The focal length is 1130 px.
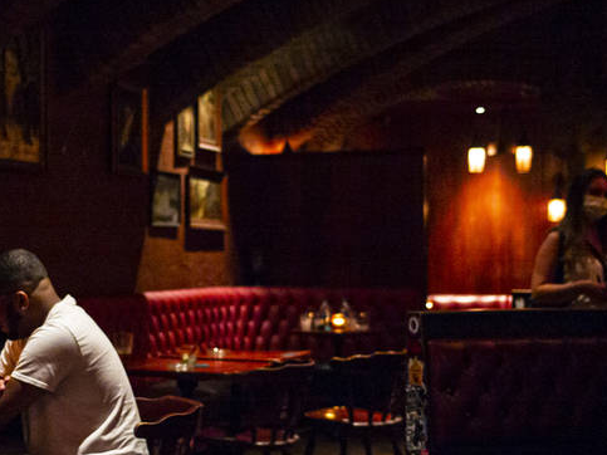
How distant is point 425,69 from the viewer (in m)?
12.6

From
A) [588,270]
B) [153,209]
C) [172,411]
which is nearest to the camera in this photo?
[172,411]

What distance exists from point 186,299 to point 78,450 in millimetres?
5372

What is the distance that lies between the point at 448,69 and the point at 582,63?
1.39m

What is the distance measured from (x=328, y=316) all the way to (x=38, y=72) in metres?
2.91

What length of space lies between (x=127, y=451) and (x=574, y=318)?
2185mm

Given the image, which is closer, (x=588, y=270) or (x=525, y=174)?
(x=588, y=270)

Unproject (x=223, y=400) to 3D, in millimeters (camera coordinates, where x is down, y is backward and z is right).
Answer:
(1220, -7899, -568)

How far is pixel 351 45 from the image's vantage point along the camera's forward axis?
9.91 meters

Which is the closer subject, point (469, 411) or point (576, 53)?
point (469, 411)

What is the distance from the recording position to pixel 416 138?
1469cm

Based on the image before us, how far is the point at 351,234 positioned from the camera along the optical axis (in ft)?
35.3

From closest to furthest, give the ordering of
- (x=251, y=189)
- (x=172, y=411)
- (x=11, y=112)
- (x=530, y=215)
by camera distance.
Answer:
(x=172, y=411) < (x=11, y=112) < (x=251, y=189) < (x=530, y=215)

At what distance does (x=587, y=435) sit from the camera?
15.5 ft

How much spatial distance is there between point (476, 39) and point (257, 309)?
14.5 feet

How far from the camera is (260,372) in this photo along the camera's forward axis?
538 cm

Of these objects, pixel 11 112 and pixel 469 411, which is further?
pixel 11 112

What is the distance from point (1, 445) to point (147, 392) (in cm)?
202

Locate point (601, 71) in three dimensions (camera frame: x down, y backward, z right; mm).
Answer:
(-1630, -12322, 3101)

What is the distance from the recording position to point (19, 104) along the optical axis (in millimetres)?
7192

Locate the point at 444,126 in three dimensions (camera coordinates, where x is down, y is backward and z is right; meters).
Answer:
(-1.27, -14.63, 1.76)

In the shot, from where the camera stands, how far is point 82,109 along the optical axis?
8022 millimetres

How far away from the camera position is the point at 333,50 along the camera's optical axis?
10.0m
